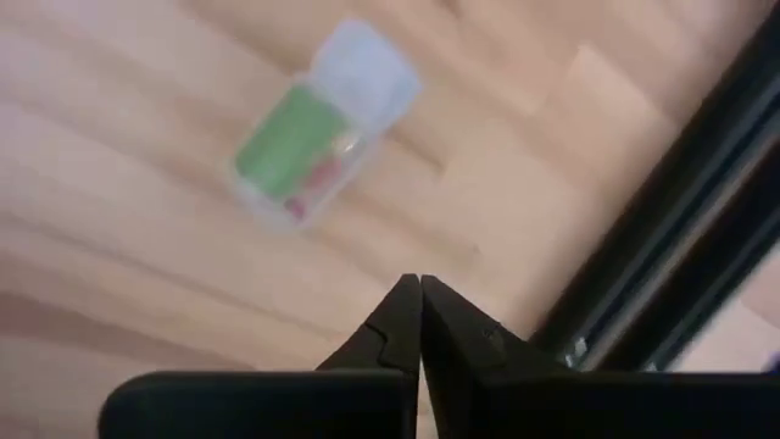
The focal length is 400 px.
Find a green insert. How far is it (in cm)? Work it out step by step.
Pixel: (294, 135)
Edges: (256, 185), (323, 100)
Size in the image = sqrt((323 - 256)**2 + (185 - 100)**2) = 108 px
Real size ~ 3.9 cm
Distance = focal length * real size / size in the image = 400 * 3.9 / 108 = 14.4 cm
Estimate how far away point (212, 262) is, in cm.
15.0
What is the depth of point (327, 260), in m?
0.161
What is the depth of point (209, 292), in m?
0.154
